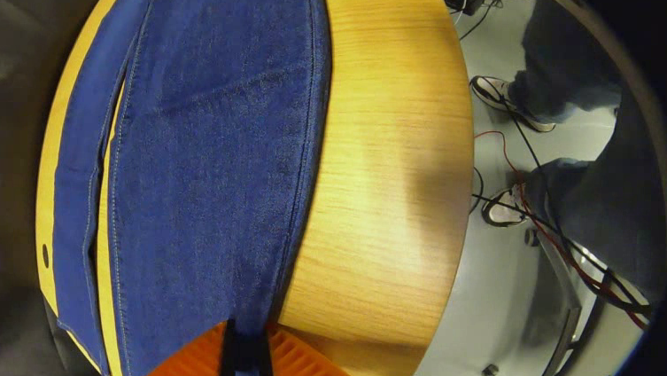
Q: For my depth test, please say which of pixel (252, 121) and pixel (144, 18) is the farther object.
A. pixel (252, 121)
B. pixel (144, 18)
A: B. pixel (144, 18)
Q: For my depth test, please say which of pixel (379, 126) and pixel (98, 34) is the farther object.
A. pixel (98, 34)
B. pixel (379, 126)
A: A. pixel (98, 34)
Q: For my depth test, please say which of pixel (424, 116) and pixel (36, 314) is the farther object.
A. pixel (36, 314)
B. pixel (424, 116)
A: A. pixel (36, 314)
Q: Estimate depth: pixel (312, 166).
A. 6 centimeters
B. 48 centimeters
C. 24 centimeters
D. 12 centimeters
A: D. 12 centimeters
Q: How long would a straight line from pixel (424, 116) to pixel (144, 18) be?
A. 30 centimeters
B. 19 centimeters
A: A. 30 centimeters
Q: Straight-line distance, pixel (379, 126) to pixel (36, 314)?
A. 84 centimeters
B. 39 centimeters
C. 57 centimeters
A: A. 84 centimeters
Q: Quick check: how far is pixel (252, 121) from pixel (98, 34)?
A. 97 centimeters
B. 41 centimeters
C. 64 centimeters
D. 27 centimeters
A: B. 41 centimeters
